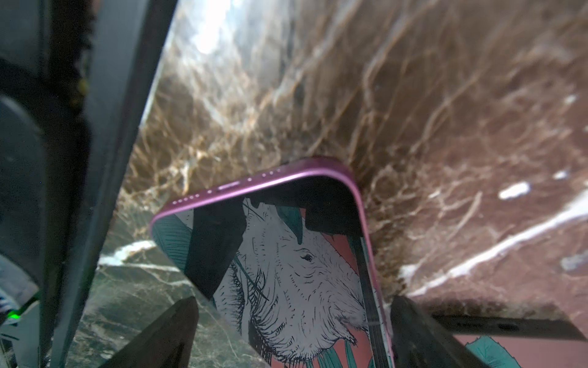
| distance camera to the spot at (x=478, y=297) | 88 mm |
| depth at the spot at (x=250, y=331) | 118 mm |
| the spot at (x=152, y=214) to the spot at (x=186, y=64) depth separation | 29 mm |
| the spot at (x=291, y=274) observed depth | 90 mm |
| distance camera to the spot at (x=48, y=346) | 163 mm |
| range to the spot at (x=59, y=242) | 78 mm |
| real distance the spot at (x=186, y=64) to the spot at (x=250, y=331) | 125 mm |
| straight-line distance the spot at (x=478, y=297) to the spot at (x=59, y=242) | 171 mm |
